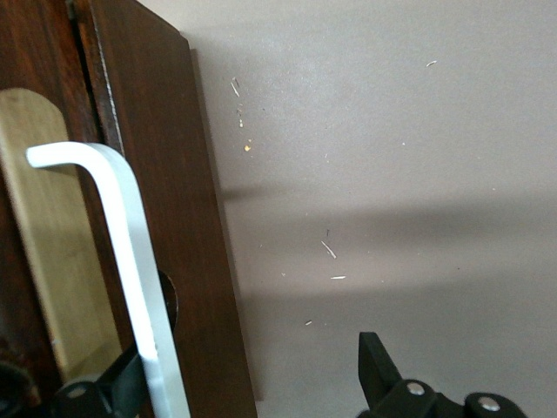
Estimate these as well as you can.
Calculate the distance from the handle @ <130, 261> to the spot at pixel <213, 135>.
Answer:
165 millimetres.
Who's farther from the camera here, the handle @ <130, 261> or the spot at pixel <544, 193>?
Answer:
The spot at pixel <544, 193>.
What distance separates the spot at pixel <193, 394> from the camera?
Answer:
192 millimetres.
In terms of depth, which comes first from the camera: the spot at pixel <345, 302> or the spot at pixel <145, 30>?
Answer:
The spot at pixel <145, 30>.
Tell me if the spot at pixel <499, 373> is nearer to the camera than 500 millimetres. Reply YES or NO.
Answer:
YES.
